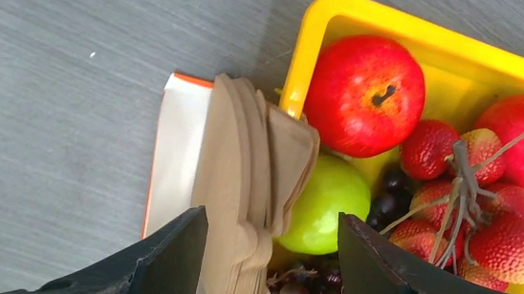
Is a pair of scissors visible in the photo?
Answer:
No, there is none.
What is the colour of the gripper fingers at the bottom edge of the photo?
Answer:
The gripper fingers are black.
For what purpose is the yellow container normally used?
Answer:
Holding or storing items
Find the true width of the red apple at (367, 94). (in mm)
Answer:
70mm
